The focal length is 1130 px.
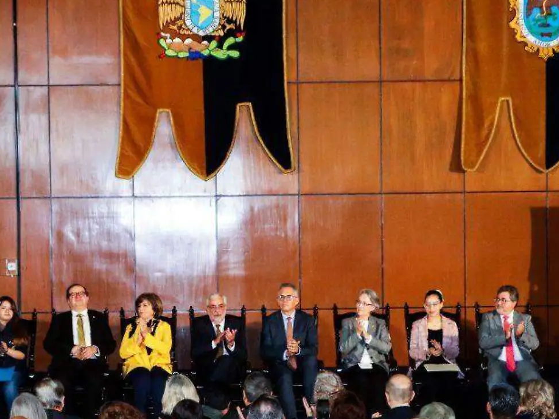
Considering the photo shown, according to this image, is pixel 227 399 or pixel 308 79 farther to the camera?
pixel 308 79

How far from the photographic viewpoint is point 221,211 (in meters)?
10.7

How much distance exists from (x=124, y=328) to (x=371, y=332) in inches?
90.3

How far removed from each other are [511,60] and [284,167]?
2.37 metres

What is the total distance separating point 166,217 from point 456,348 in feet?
9.92

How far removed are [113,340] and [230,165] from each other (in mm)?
2183

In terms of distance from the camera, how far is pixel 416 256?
426 inches

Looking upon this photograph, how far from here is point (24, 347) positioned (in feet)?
30.2

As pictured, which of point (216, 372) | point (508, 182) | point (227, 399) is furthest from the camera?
point (508, 182)

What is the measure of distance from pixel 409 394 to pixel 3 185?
5373 mm

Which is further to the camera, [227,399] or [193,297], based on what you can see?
[193,297]

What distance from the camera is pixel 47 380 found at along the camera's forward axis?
21.4 ft

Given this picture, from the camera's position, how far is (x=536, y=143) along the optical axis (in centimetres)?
1085

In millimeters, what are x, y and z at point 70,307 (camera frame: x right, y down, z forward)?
(-1832, 863, 9853)

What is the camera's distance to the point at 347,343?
9262 mm

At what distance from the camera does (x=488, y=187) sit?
35.8 ft

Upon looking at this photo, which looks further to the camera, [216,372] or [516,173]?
[516,173]

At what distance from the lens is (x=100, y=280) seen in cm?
1058

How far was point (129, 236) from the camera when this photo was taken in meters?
10.6

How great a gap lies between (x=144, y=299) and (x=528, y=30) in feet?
14.8

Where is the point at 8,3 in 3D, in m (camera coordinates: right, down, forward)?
(-2.52, -1.92, 10.44)

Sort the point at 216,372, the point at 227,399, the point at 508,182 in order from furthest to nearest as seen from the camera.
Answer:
the point at 508,182, the point at 216,372, the point at 227,399

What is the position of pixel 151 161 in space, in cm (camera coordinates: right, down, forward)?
(-121, -45, 1062)
